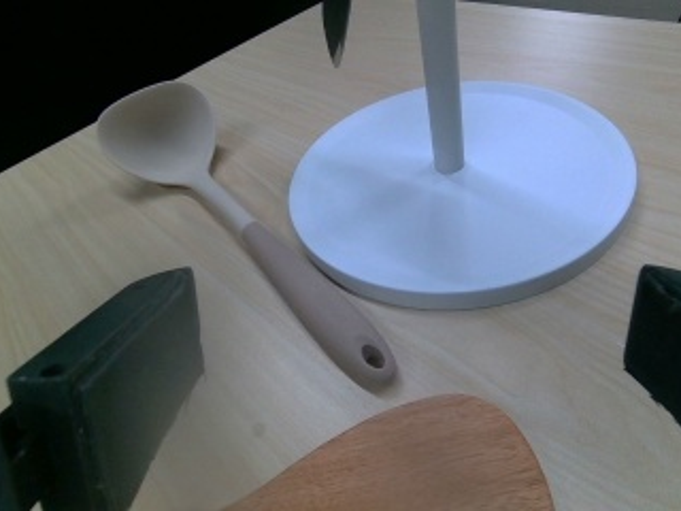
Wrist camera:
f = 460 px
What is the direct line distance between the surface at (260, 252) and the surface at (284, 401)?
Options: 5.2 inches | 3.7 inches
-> 3.7 inches
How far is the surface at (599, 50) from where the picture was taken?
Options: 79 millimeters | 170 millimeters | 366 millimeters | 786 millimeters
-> 366 millimeters
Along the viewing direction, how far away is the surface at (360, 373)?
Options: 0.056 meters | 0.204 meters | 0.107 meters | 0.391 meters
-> 0.204 meters
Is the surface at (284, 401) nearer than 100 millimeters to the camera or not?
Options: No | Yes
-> No
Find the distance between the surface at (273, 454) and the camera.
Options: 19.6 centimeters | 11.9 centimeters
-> 19.6 centimeters
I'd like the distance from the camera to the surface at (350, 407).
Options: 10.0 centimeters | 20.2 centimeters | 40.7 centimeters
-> 20.2 centimeters
